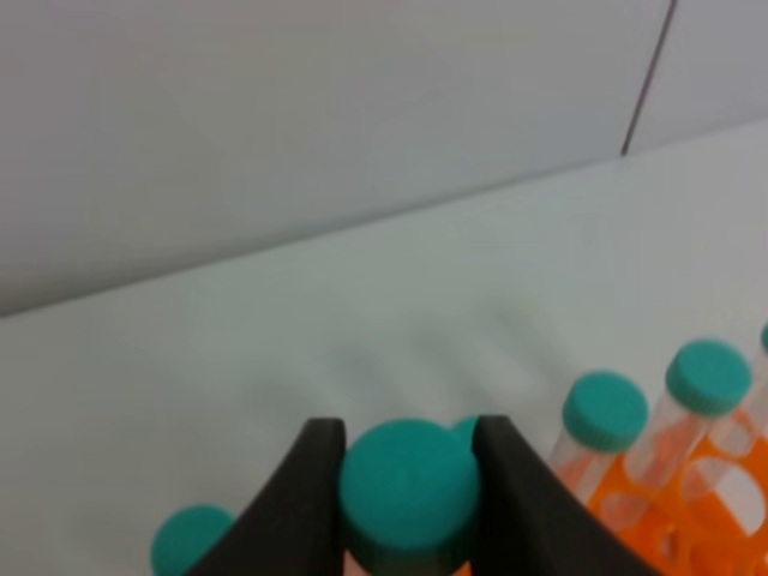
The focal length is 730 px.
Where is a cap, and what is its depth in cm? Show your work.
Pixel: (409, 483)
Edges: (340, 497), (478, 497)
Span in the image = 478 − 340 = 138 px
Real span ≈ 1.8 cm
Distance = focal length × real span / span in the image = 730 × 1.8 / 138 = 9.5 cm
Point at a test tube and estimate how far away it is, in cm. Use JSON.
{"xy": [604, 408], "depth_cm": 20.0}
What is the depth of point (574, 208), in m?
0.442
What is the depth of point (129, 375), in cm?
34.0
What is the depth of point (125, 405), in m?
0.328
